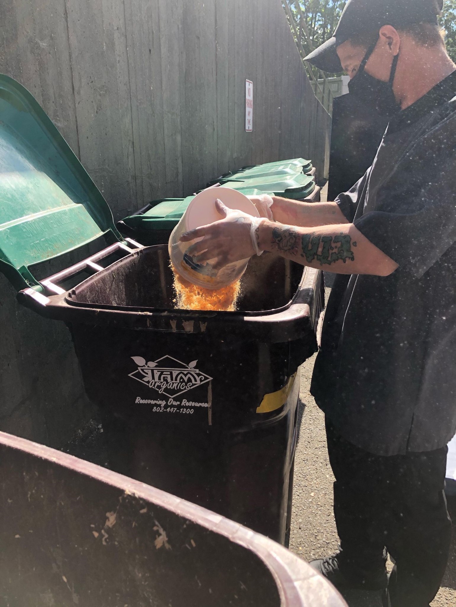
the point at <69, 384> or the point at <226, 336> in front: The point at <226, 336>
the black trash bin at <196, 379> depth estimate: 1.41 m
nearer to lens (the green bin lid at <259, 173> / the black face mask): The black face mask
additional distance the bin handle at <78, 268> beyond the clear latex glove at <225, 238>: 0.29 m
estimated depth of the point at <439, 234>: 1.20 m
